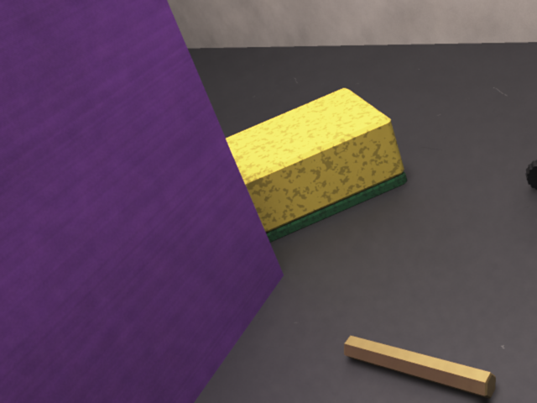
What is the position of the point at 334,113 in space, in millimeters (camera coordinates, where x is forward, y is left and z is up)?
(337, -37, 49)

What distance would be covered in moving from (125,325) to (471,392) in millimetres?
119

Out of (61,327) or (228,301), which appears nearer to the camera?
(61,327)

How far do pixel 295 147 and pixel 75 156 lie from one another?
5.69 inches

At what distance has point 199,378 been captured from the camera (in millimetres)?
241

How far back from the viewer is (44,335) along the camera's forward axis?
184 millimetres

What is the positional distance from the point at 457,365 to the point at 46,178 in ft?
0.479

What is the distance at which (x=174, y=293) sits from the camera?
0.230 meters

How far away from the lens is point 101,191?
7.97 inches

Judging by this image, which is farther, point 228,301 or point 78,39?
point 228,301

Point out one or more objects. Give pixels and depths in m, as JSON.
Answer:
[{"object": "sponge", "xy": [317, 161], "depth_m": 0.307}]

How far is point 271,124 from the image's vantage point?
0.357 meters

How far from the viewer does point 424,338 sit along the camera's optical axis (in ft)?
0.736

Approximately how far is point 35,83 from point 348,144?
0.167 metres

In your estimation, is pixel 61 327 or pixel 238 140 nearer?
pixel 61 327

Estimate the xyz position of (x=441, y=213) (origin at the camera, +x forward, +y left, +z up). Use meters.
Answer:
(0.289, -0.084, -0.006)

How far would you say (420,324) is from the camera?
0.231 metres

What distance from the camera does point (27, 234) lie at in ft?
0.590
